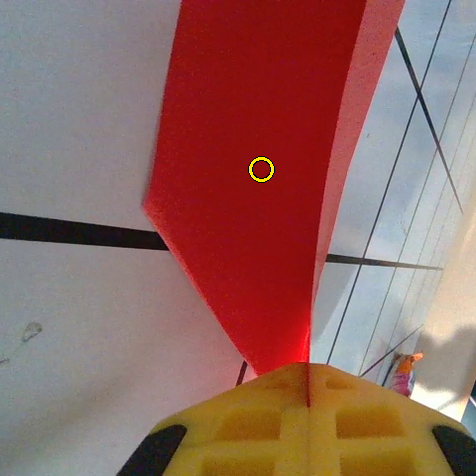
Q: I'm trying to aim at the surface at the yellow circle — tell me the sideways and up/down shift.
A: 0.9 cm left / 4.9 cm up
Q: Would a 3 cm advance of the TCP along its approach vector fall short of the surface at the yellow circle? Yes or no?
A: no
